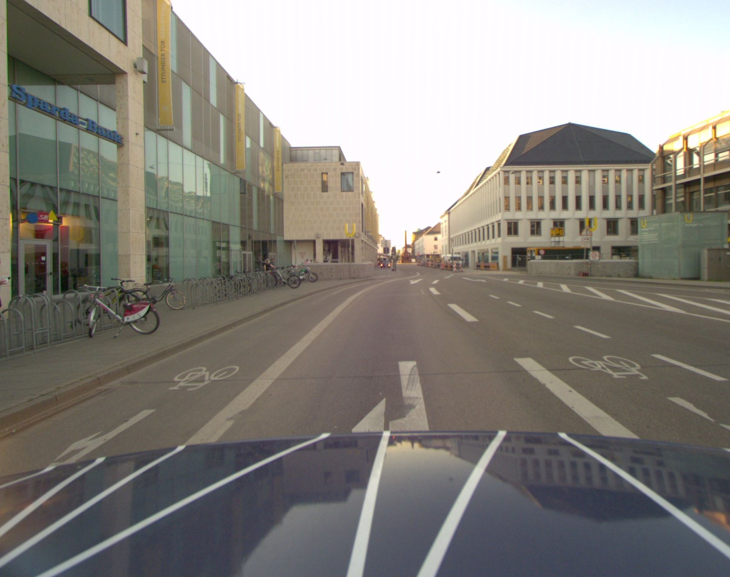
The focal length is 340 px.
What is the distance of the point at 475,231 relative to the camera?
5669cm

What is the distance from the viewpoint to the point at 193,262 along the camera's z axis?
24.5m

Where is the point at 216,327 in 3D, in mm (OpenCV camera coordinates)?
(-3571, 907, 8684)

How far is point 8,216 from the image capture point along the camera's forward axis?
998 cm

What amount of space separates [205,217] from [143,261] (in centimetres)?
1178

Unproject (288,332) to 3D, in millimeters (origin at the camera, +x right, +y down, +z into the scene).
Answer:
(-1724, 991, 8142)

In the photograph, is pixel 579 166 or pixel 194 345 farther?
pixel 579 166

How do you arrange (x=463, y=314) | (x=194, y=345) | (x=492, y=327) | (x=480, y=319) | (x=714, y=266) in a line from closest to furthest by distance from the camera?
(x=194, y=345), (x=492, y=327), (x=480, y=319), (x=463, y=314), (x=714, y=266)

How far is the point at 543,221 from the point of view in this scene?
41440 mm

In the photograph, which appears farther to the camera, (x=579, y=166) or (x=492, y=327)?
(x=579, y=166)

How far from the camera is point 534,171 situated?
4092 centimetres

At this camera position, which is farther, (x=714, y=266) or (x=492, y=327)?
(x=714, y=266)

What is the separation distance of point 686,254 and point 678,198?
627 inches

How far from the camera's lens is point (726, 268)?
700 inches

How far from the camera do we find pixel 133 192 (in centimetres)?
1432

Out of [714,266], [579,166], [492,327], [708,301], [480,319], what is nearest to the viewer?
[492,327]

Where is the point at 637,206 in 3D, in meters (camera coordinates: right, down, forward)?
(34.47, -10.36, 40.14)

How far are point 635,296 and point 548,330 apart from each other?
25.7 feet

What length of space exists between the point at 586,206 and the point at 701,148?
14.2 meters

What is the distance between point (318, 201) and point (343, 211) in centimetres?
341

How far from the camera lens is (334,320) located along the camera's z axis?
9369 millimetres

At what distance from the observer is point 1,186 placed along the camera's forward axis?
969 centimetres

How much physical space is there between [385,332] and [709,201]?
37.8m
